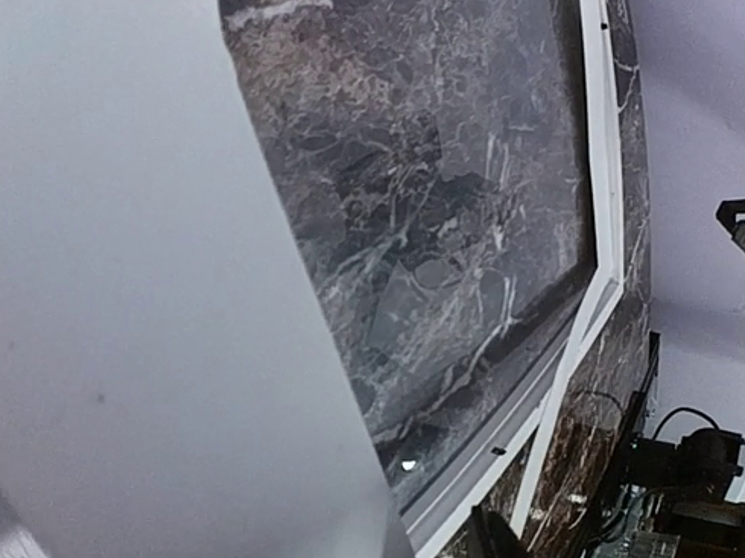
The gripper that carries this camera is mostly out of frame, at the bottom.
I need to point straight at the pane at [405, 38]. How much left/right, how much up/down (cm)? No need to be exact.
right: 0 centimetres and up: 9 centimetres
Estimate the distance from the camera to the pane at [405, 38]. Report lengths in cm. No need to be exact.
18 centimetres
